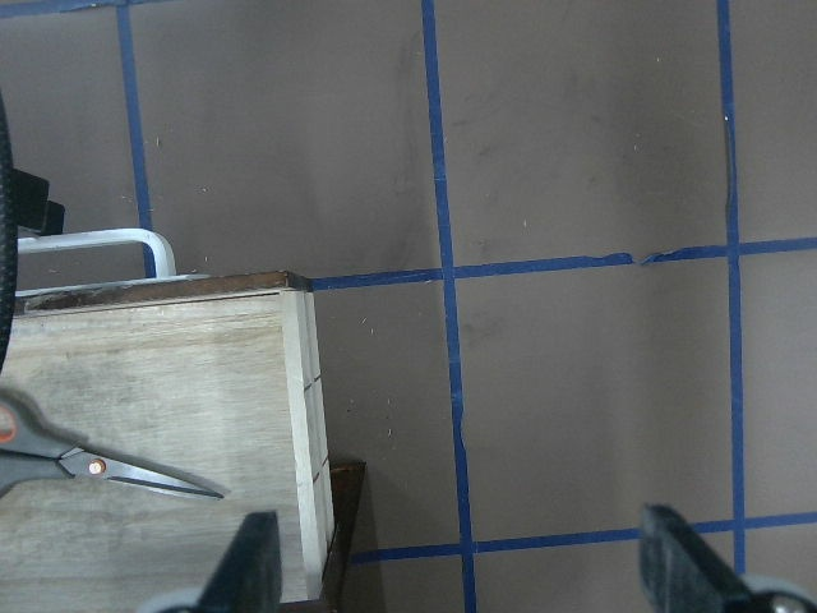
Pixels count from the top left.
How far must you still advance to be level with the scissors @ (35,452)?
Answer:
200 mm
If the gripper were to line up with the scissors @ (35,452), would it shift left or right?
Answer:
left
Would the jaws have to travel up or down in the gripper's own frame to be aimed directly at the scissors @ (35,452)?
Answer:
down
